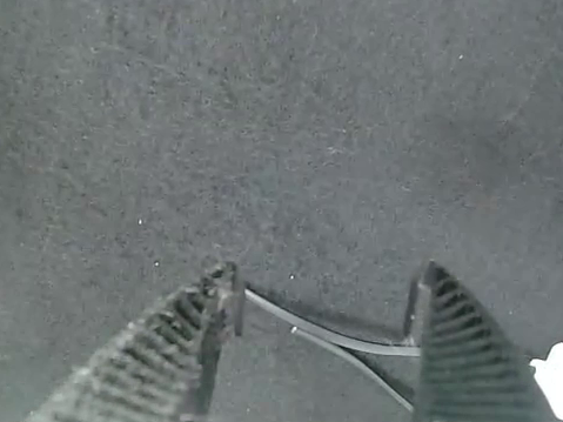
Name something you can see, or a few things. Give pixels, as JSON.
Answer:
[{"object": "thin cable", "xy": [323, 336]}]

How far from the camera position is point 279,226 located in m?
0.213

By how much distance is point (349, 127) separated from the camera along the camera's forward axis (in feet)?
0.653

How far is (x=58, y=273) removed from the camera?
0.724 ft

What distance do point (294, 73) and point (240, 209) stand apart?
0.186ft

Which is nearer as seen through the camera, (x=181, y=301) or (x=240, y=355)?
(x=181, y=301)

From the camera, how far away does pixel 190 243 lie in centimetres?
21.6

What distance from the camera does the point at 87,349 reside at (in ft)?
0.767

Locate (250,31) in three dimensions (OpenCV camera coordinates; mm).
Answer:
(-11, -63, 187)

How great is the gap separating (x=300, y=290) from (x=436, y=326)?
122 millimetres

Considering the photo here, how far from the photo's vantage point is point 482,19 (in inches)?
7.30

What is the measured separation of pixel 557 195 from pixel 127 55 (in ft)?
0.559

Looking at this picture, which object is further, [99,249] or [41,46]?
[99,249]

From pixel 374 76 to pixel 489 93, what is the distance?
4.3 centimetres

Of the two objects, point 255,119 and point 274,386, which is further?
point 274,386

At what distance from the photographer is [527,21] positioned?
18.6 cm

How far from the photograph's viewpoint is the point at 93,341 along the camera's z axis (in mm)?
232

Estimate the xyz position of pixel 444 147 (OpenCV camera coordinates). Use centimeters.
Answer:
(6.2, -2.4, 20.2)
